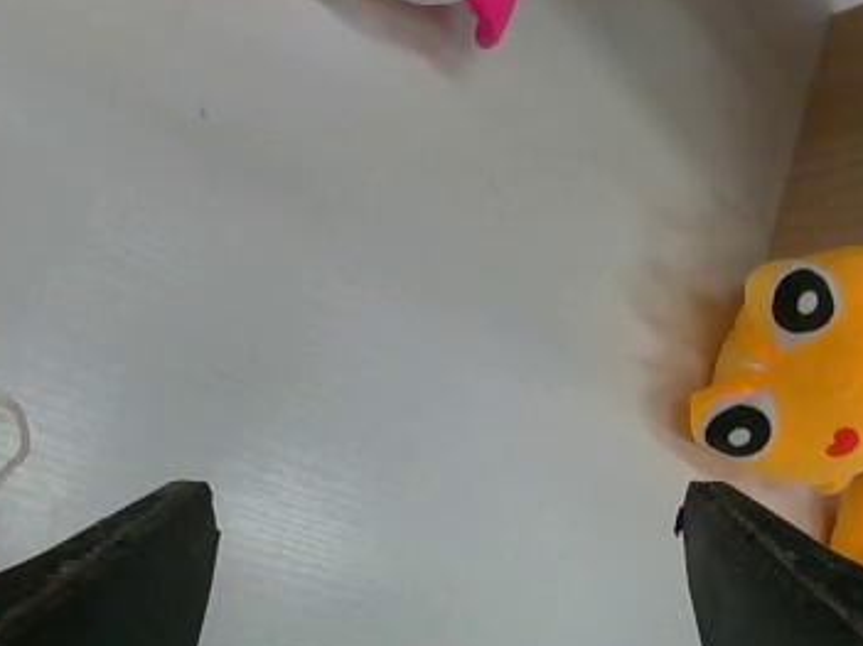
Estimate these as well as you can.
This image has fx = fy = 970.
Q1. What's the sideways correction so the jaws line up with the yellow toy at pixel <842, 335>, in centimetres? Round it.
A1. Right: 16 centimetres.

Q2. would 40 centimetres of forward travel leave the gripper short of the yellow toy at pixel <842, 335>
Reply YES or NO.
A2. NO.

